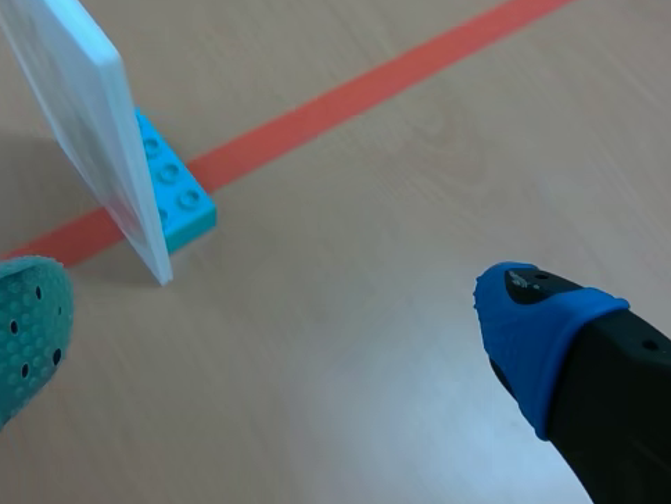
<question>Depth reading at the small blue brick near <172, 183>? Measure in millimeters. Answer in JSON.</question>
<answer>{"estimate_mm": 245}</answer>
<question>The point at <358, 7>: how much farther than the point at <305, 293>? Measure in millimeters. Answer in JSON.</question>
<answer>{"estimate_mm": 72}</answer>
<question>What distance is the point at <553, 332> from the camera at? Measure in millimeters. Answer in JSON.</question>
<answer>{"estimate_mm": 91}</answer>
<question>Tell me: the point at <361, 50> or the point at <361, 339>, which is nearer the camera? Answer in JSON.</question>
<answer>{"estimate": "point at <361, 339>"}</answer>
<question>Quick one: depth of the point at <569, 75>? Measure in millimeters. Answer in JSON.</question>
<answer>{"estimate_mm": 327}</answer>
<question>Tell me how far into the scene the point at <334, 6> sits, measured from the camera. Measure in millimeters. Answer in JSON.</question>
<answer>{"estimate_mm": 322}</answer>
